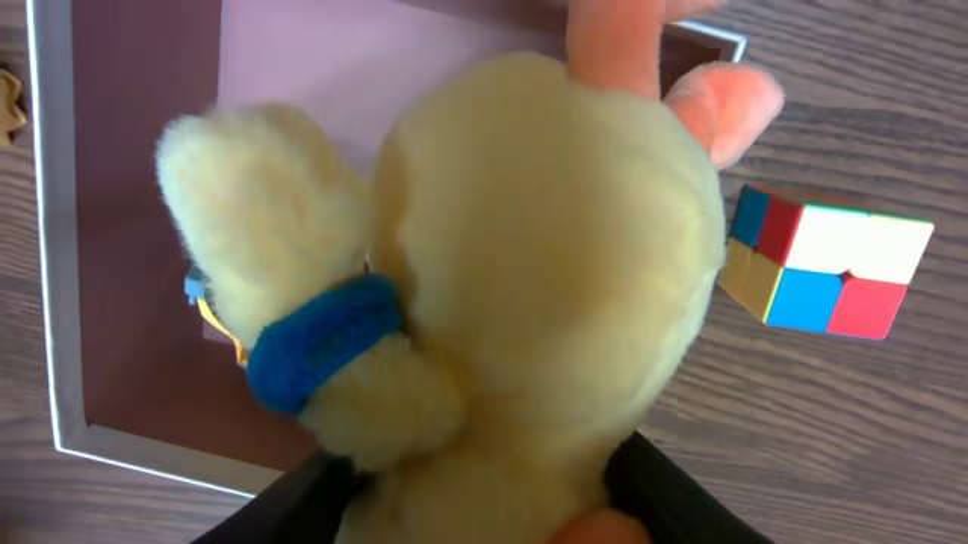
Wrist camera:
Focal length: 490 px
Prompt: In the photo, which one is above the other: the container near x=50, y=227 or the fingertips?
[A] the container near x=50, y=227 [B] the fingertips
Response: A

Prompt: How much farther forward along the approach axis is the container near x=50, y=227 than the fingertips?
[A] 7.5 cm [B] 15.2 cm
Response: A

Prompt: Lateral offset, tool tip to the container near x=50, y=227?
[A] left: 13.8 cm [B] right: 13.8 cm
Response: A

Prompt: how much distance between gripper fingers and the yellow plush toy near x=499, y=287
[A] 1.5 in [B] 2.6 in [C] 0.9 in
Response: A

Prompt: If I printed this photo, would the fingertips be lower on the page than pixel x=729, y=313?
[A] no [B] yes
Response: B

